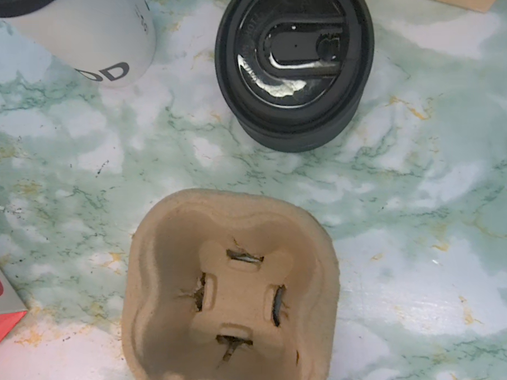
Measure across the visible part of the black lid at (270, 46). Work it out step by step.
Actual size ≈ 8.5 cm
Edges: (219, 29), (366, 80)
Apparent size = √((366 − 219)² + (80 − 29)²) = 156 px
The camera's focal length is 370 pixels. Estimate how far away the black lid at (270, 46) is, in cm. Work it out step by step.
Distance from the camera = focal length × actual size / apparent size = 370 × 8.5 / 156 = 20.2 cm
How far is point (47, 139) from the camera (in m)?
0.29
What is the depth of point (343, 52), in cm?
19.1
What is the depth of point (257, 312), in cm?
21.6
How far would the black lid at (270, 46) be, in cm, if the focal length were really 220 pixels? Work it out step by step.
Distance from the camera = focal length × actual size / apparent size = 220 × 8.5 / 156 = 12.0 cm
